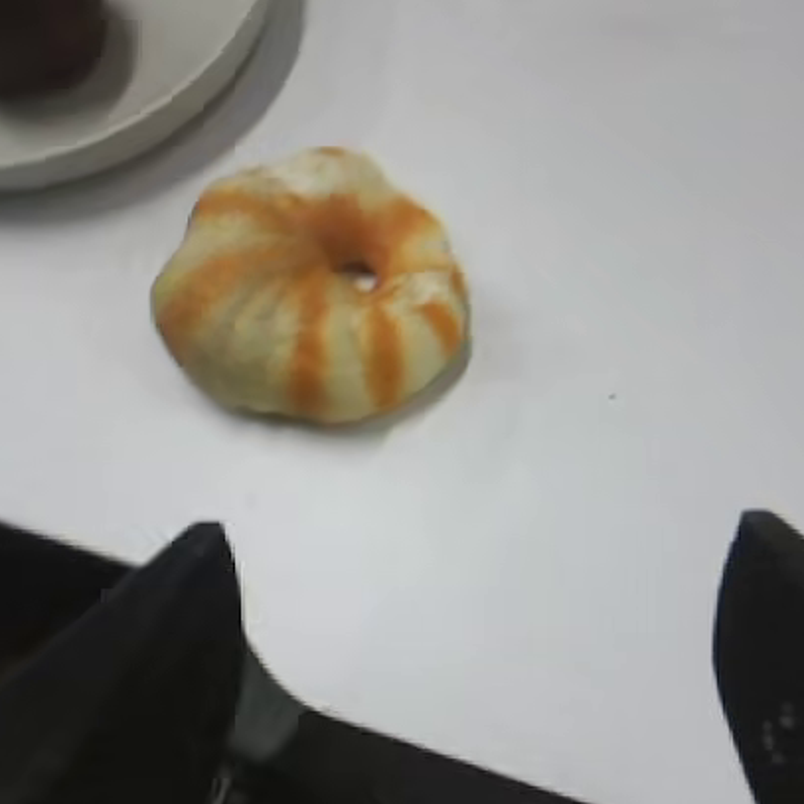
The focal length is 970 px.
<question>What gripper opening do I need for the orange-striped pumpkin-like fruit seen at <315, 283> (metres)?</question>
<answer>~0.105 metres.</answer>
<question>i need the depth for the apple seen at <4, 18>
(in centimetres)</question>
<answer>~35.6 centimetres.</answer>
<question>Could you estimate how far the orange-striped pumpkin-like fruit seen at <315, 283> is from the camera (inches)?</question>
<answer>~12.6 inches.</answer>
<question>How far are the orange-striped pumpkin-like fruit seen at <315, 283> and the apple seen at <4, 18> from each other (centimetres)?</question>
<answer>~16.0 centimetres.</answer>
